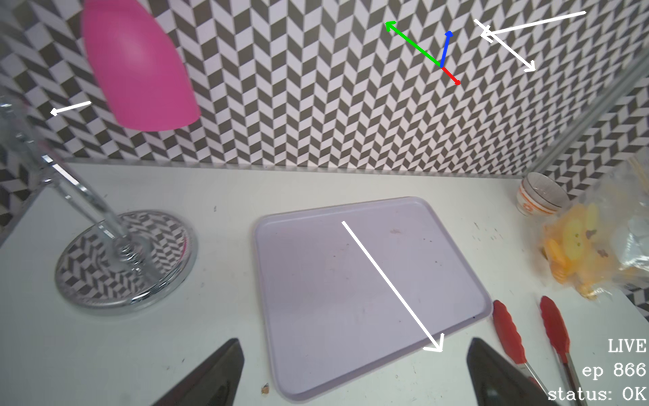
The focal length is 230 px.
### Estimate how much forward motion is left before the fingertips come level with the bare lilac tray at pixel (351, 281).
23.0 cm from the fingertips.

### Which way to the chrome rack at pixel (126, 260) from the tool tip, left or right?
Left, no doubt.

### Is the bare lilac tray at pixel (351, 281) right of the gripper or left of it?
I'm going with right.

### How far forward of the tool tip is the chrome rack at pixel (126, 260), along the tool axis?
Around 18.4 cm to go.

